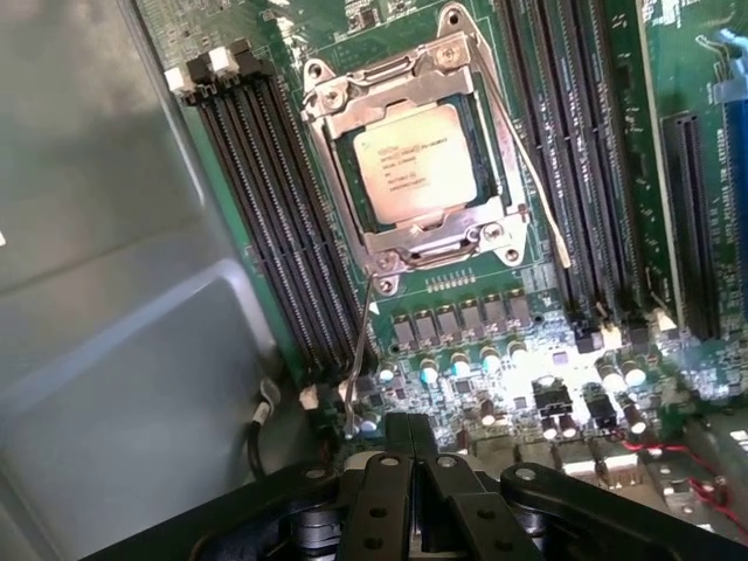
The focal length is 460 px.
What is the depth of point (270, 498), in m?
0.090
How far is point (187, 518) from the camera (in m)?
0.083
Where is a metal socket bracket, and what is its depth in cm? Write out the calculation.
Pixel: (440, 69)
Opposite edges: (332, 189), (511, 124)
Size in the image = sqrt((511 - 332)^2 + (189 - 124)^2) = 190 px
Real size: about 7.7 cm
Distance from the camera = focal length * real size / size in the image = 460 * 7.7 / 190 = 18.6 cm
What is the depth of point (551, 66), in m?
0.165
